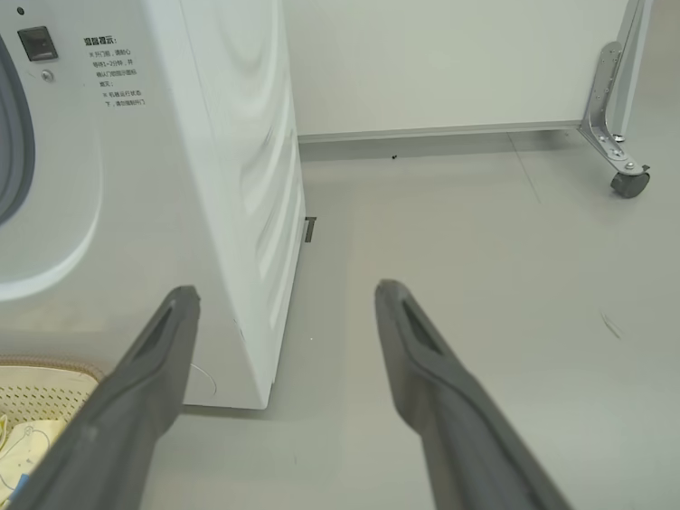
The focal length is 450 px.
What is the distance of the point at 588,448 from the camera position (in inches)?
21.27

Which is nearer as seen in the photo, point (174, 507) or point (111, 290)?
point (111, 290)

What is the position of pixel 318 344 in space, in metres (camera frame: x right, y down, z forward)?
(-0.033, 0.133, 0.665)

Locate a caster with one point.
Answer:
(631, 184)

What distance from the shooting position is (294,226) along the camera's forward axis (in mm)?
753

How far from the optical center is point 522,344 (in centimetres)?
65.3

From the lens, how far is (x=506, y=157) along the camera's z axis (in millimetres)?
1006

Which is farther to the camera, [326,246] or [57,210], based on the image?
[326,246]

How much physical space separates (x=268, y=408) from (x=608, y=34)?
0.897 m

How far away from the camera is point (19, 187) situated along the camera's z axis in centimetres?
36.4

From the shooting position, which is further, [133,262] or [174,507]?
[174,507]

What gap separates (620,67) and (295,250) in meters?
0.732

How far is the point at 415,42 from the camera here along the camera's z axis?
85.2 cm

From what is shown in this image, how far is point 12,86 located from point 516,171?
899 mm

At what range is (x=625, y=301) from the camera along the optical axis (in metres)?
0.700

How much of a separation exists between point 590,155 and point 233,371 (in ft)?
2.888

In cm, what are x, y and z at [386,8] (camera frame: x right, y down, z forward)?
(8.4, -44.6, 80.9)

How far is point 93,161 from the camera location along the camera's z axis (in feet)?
1.102
